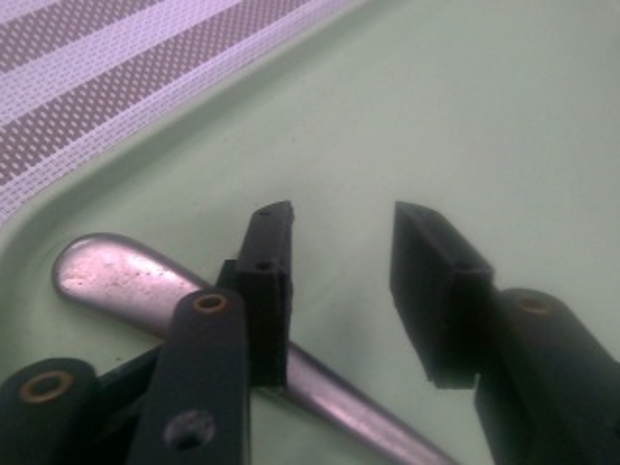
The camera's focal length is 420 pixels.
closest to lens, the silver metal table knife at <123, 281> or the spot at pixel <609, 260> ... The silver metal table knife at <123, 281>
depth reading for the spot at pixel <442, 200> ... 145 mm
more distant: the spot at pixel <491, 157> or the spot at pixel <194, 62> ... The spot at pixel <491, 157>
farther of the spot at pixel <372, 212> and the spot at pixel <14, 363> ... The spot at pixel <372, 212>
sensor-to-spot at pixel <421, 285> distance ... 84 mm
distance the spot at pixel <14, 363> to the silver metal table knife at <123, 281> ... 25 mm
